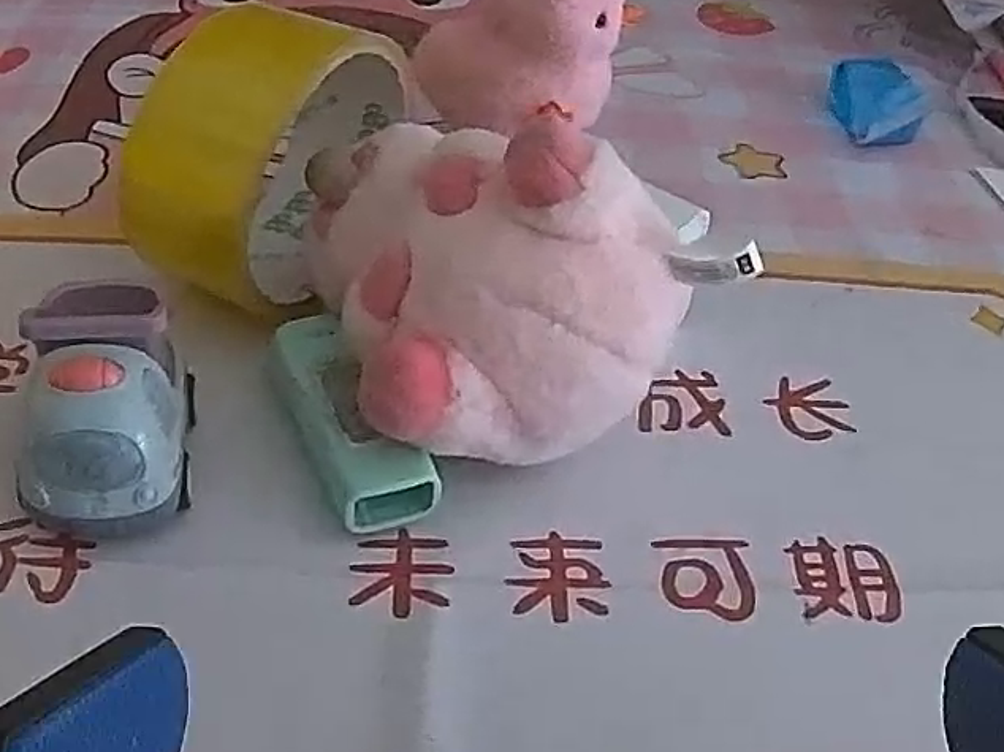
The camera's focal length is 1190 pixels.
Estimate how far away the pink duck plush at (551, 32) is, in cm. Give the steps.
Real size ≈ 6.3 cm
Opposite edges: (431, 26), (620, 37)
Apparent size = √((620 - 431)² + (37 - 26)²) = 189 px
Distance from the camera = focal length · real size / apparent size = 1190 · 6.3 / 189 = 39.7 cm
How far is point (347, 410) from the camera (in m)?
0.279
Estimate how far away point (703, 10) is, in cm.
54.2
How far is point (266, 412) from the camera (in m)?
0.304
